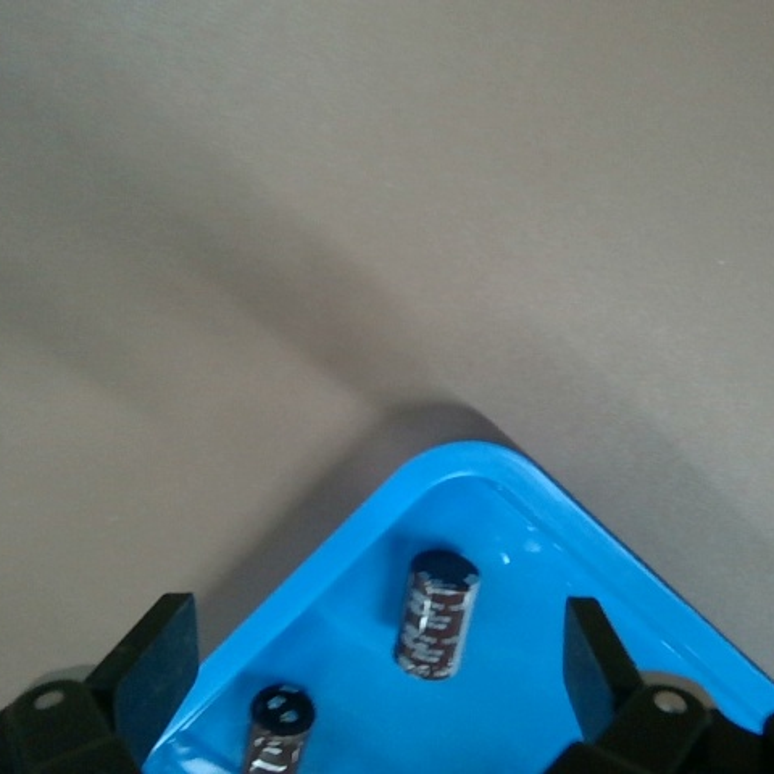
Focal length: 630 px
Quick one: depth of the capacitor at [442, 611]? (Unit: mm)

249 millimetres

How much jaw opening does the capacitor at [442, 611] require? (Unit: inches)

1.1 inches

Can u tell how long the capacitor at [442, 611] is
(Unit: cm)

5.4 centimetres

